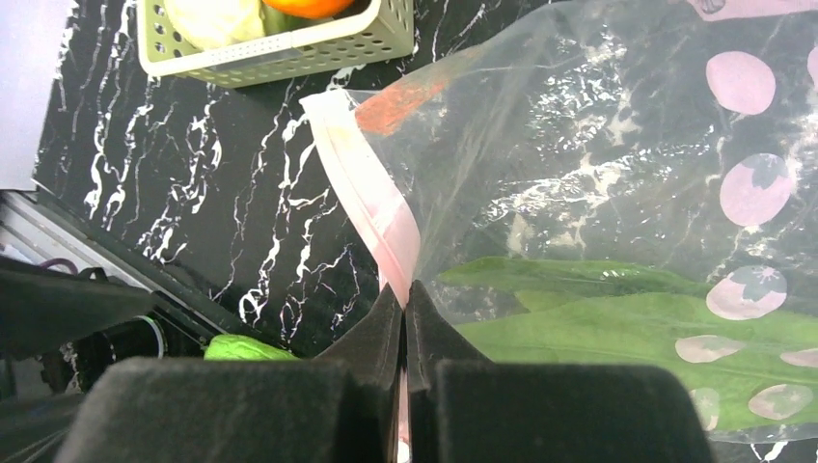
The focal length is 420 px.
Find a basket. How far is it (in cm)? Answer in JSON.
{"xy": [257, 60], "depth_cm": 29.4}
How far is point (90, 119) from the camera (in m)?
0.476
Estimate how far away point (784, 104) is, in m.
0.238
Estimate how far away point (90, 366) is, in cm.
34.9
